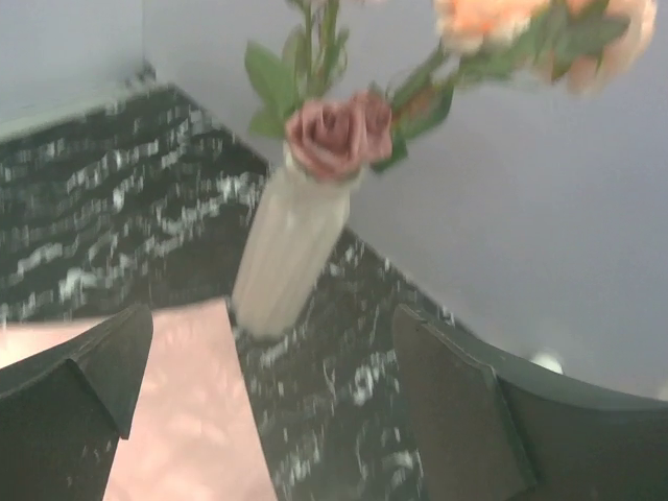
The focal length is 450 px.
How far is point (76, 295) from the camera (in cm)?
50.1
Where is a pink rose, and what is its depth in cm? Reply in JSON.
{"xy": [370, 101], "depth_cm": 28.9}
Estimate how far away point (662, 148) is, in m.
0.394
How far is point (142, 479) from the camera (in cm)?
40.6
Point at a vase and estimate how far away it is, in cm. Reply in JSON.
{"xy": [303, 213], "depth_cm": 37.0}
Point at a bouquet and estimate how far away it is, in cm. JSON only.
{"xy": [573, 42], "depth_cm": 26.3}
